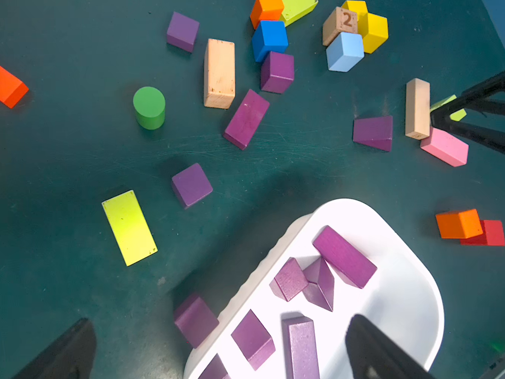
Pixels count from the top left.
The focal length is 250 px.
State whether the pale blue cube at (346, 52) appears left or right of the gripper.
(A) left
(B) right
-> B
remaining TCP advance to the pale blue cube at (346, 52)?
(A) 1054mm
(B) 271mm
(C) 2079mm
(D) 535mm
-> B
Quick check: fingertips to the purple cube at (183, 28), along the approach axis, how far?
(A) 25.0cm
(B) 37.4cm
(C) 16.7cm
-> A
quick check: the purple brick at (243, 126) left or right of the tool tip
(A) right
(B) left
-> A
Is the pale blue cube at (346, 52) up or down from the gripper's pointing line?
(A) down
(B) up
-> B
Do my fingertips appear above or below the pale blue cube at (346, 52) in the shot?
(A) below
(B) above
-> A
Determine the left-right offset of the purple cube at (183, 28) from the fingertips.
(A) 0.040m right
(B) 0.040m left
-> B
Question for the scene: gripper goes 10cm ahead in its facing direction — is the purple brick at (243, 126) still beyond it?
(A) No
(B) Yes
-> B
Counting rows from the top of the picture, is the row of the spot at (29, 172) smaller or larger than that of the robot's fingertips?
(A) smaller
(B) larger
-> A
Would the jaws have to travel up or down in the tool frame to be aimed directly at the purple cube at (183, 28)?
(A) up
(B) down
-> A
